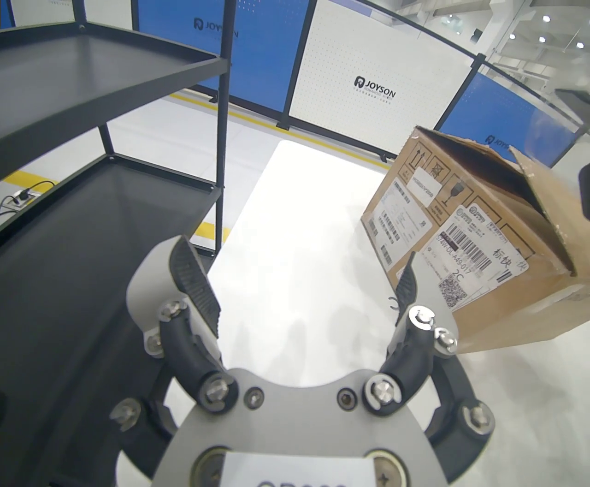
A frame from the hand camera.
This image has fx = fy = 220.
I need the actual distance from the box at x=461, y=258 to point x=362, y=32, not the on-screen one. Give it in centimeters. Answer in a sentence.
The actual distance between the box at x=461, y=258 and point x=362, y=32 is close to 234 cm.

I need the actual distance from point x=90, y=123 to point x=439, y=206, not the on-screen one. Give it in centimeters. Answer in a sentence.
The actual distance between point x=90, y=123 and point x=439, y=206 is close to 37 cm.

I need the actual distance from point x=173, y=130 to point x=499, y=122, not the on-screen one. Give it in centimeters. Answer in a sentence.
The actual distance between point x=173, y=130 and point x=499, y=122 is close to 297 cm.

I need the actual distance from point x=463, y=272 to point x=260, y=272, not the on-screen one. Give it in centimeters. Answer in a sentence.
The actual distance between point x=463, y=272 and point x=260, y=272 is close to 21 cm.

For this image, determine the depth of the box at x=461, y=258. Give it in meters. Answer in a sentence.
The distance from the camera to the box at x=461, y=258 is 0.21 m.

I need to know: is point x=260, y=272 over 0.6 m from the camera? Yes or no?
no

